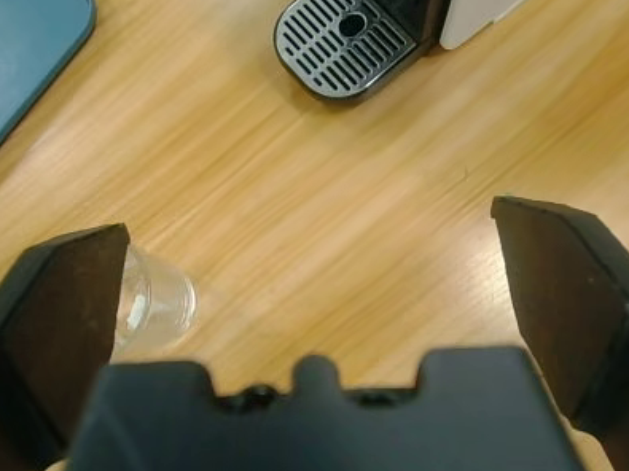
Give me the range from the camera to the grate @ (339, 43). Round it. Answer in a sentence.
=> The grate @ (339, 43) appears at a camera distance of 32 cm.
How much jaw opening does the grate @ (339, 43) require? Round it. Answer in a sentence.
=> In reality, the grate @ (339, 43) is 8 cm wide.
